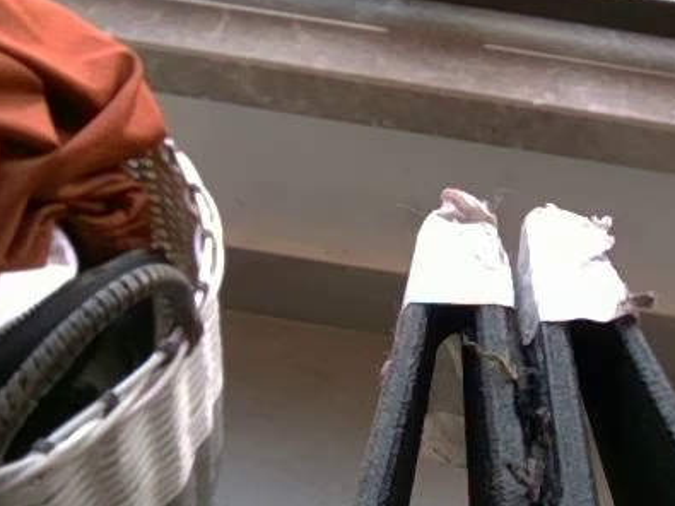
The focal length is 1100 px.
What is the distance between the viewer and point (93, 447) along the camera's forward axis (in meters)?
0.501

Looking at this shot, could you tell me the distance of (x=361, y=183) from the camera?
36.67 inches

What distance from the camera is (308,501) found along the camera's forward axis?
897 millimetres

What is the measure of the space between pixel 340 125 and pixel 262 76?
0.250 ft

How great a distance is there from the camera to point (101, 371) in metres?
0.550

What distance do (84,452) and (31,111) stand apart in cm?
17.0

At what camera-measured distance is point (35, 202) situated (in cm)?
55.4

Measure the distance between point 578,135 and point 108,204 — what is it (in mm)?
383

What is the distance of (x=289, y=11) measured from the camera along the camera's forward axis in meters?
0.905

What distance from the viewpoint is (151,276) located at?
1.564ft

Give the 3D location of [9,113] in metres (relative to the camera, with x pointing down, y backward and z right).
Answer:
(-0.066, -0.540, -0.153)

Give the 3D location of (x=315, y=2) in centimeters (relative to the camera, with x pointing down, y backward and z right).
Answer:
(-20.1, -90.1, -1.5)

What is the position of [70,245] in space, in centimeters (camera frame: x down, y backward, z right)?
(-0.4, -58.8, -13.6)

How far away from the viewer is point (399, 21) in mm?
893

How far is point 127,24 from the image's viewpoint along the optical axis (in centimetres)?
87.7

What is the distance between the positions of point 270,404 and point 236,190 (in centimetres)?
18.6
